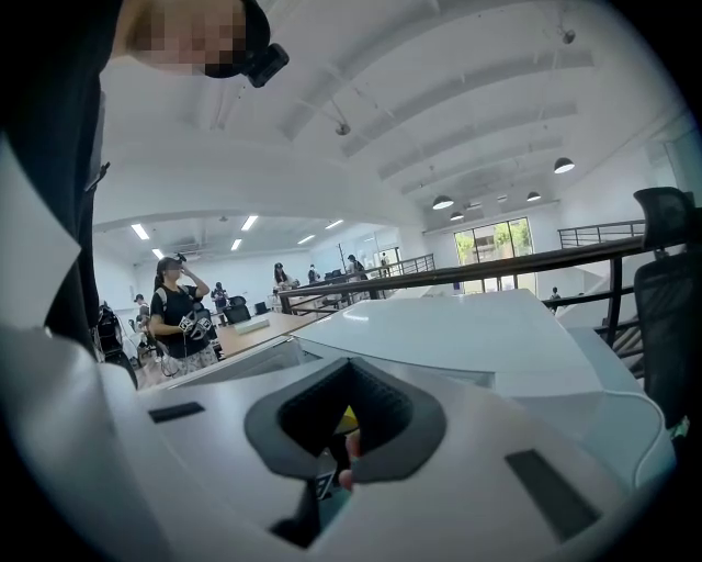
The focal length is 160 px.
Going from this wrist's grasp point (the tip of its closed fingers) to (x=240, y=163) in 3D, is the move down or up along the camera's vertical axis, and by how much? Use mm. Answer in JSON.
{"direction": "up", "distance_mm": 1724}

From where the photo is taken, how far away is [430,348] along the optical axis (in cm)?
18.1

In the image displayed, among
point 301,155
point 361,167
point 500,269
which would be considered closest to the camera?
point 500,269

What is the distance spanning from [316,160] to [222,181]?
1856mm

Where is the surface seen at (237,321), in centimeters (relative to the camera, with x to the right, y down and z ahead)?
(-150.6, 55.2, 191.4)

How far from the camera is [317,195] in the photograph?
9.064ft

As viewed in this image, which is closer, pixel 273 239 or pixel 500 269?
pixel 500 269

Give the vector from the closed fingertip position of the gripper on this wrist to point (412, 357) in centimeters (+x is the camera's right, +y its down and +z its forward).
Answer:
(7.8, 3.7, 6.8)

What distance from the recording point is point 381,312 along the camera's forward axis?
37.6 cm

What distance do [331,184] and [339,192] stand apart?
0.225 metres

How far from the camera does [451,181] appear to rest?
4381 millimetres

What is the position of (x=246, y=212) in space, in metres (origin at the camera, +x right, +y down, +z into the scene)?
(-1.447, -0.924, 1.975)

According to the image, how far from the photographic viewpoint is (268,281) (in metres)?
5.202

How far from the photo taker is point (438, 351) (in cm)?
17.0

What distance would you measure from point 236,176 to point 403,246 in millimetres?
4337

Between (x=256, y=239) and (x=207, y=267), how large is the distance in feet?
5.823

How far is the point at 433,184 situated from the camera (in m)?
4.493

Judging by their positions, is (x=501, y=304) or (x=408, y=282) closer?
(x=501, y=304)

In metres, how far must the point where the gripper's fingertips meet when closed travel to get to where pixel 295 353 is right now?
0.254

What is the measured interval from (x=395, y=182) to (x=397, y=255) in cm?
225.4

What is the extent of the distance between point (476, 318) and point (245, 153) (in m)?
3.102

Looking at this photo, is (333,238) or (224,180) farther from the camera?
(333,238)

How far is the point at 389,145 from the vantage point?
310.1cm

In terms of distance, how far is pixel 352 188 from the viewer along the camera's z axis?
3.474 m

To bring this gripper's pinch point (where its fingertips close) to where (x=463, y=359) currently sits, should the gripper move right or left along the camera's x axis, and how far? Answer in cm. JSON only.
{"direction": "right", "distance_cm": 12.2}

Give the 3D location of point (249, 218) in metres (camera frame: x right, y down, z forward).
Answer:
(-2.524, -1.501, 3.611)

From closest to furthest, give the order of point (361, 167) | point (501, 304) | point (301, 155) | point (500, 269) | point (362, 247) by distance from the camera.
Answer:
point (501, 304) → point (500, 269) → point (301, 155) → point (361, 167) → point (362, 247)
